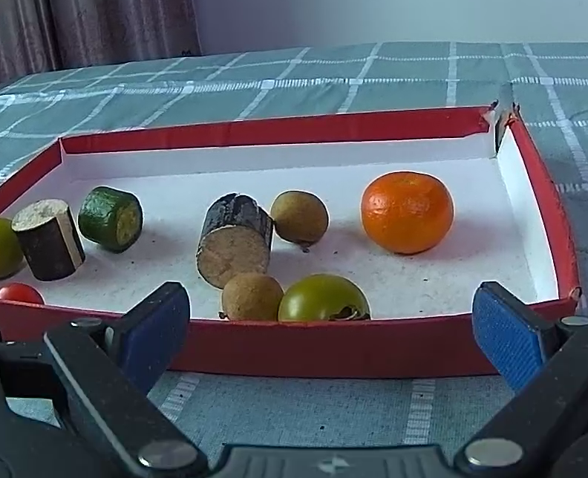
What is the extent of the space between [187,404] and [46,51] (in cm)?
108.1

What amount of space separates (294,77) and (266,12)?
80.5cm

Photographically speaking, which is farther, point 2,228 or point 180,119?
point 180,119

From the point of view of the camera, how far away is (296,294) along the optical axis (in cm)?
21.1

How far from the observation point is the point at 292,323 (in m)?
0.19

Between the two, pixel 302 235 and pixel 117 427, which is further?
pixel 302 235

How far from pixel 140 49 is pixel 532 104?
3.654ft

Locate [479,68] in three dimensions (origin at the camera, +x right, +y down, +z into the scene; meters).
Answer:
(0.188, -0.170, 0.522)

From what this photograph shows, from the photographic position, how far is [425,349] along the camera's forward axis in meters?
0.19

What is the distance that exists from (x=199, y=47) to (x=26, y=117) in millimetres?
936

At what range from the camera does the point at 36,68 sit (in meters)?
1.01

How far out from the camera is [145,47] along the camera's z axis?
1.30m

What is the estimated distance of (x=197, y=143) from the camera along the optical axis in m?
0.37

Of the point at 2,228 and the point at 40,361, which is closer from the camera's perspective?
the point at 40,361

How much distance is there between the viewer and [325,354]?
0.641ft

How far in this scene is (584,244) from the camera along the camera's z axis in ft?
0.82

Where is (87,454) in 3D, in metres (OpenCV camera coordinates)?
(-0.024, 0.026, 0.059)

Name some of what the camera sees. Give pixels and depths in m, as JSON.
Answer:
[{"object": "orange mandarin", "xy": [407, 211], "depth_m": 0.255}, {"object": "red tray", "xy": [338, 351], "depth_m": 0.194}, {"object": "dark sugarcane chunk", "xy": [234, 247], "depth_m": 0.247}, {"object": "green tomato", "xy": [324, 299], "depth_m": 0.205}, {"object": "upright sugarcane chunk", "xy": [49, 240], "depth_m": 0.272}, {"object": "brown longan", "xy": [251, 297], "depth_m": 0.224}]
